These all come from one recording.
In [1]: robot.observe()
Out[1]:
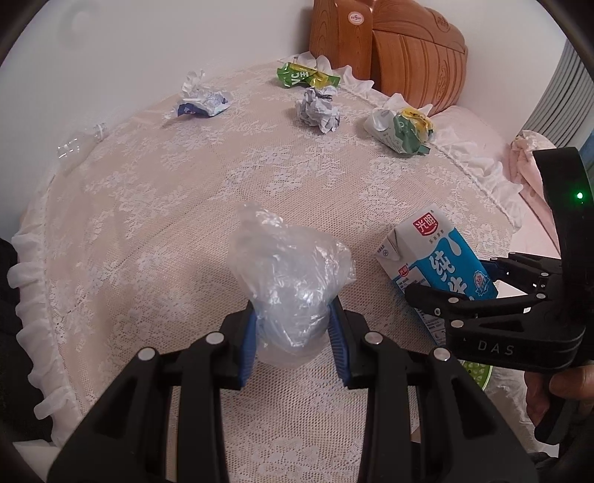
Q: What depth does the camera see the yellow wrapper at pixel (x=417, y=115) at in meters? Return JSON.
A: {"result_m": 0.272}
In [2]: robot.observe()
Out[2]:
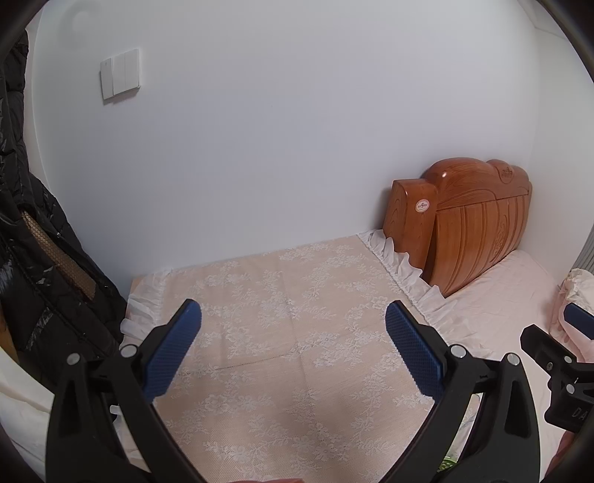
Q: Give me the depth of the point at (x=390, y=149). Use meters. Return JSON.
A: {"result_m": 0.549}
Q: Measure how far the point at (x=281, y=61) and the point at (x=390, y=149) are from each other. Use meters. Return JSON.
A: {"result_m": 0.366}
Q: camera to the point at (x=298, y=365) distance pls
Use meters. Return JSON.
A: {"result_m": 0.368}
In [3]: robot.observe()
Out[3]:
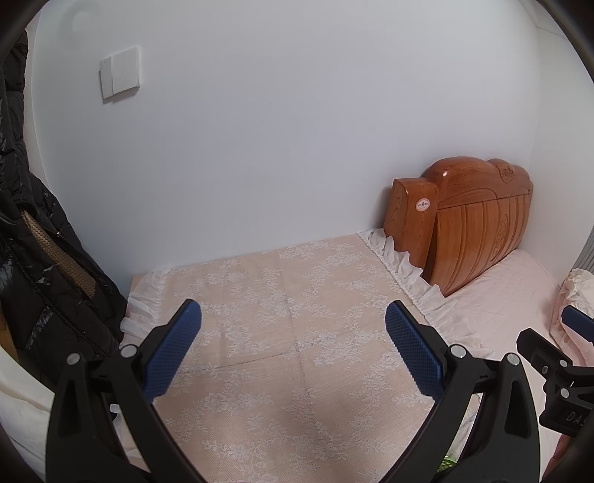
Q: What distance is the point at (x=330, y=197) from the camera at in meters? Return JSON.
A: {"result_m": 0.587}
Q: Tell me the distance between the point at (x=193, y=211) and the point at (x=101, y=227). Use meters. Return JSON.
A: {"result_m": 0.258}
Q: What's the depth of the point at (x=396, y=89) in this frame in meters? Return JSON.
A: {"result_m": 0.447}
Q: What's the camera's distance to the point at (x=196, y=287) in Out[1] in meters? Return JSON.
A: {"result_m": 0.179}
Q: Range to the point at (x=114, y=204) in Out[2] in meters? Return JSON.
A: {"result_m": 0.404}
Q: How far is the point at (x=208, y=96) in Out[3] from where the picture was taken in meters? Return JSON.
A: {"result_m": 0.355}
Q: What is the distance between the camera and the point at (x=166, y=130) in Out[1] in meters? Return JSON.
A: {"result_m": 0.277}
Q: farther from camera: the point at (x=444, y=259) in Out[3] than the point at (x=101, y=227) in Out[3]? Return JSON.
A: {"result": true}
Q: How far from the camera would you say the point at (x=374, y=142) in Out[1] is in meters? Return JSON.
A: {"result_m": 0.278}
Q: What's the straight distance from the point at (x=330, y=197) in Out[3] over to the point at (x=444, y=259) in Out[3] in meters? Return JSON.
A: {"result_m": 0.448}
